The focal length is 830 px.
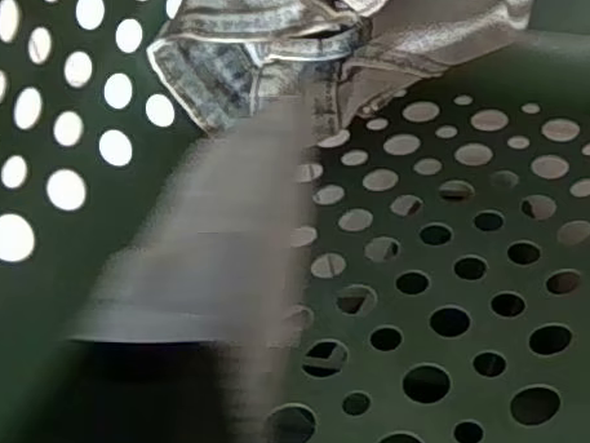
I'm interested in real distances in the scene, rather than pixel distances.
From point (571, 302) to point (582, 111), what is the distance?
0.147 meters

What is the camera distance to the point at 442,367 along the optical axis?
27.4 centimetres

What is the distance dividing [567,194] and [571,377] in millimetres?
110

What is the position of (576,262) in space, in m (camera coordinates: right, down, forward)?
(0.108, 0.017, 0.304)

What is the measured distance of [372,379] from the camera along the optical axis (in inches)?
10.83

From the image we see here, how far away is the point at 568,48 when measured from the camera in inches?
16.85

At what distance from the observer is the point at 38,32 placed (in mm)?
272

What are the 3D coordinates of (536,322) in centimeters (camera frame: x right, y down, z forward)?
(8.5, 3.6, 28.2)

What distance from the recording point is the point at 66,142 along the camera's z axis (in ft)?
0.946

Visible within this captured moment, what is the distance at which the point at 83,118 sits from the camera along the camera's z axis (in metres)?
0.293

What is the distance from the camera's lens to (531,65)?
431 mm

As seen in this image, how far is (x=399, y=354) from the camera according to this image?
28.2cm

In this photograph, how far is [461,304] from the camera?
11.78 inches

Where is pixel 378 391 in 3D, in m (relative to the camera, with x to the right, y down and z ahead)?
(0.028, 0.055, 0.271)
